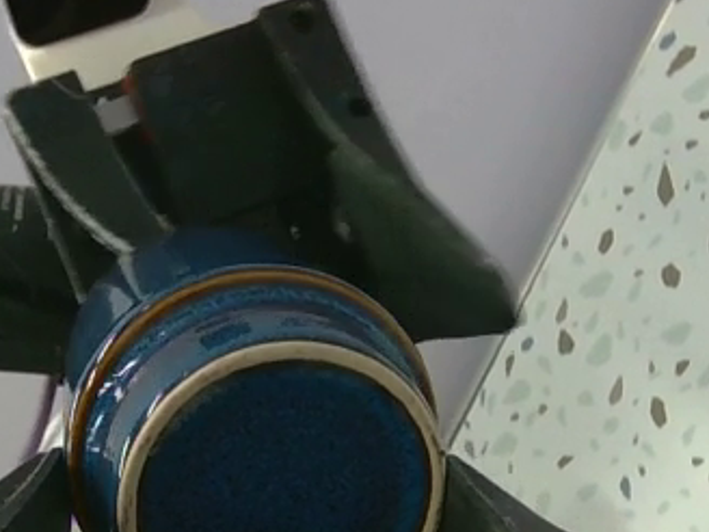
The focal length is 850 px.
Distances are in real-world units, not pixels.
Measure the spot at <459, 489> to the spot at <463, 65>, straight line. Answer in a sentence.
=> The spot at <459, 489> and the spot at <463, 65> sit about 609 mm from each other.
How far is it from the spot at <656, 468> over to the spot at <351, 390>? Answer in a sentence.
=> The real-world distance between the spot at <656, 468> and the spot at <351, 390> is approximately 497 mm.
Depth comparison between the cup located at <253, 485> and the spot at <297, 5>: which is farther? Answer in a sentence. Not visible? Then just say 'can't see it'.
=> Ranking the cup located at <253, 485> and the spot at <297, 5> by depth, the farther comes out as the spot at <297, 5>.
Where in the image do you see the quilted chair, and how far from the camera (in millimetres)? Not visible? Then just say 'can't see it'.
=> can't see it
